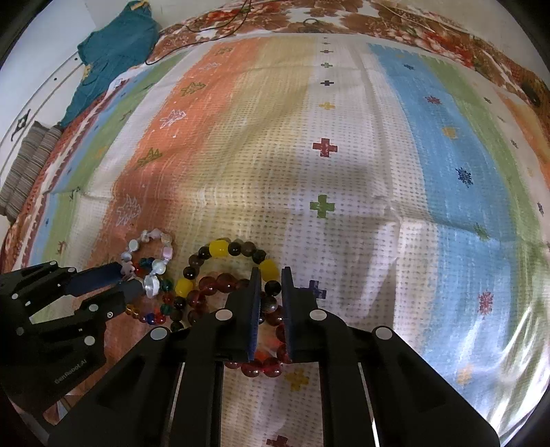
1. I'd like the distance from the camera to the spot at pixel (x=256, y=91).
~21.5 cm.
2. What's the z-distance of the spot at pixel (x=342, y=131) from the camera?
~16.7 cm.
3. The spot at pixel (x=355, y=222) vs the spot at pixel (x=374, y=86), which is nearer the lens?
The spot at pixel (x=355, y=222).
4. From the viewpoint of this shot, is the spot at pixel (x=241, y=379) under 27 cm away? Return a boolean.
True
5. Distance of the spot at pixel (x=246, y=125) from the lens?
~19.0 cm.
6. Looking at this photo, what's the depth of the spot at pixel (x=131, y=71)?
~40.0 cm.
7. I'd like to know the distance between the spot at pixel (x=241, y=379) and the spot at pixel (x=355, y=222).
~12.8 cm.
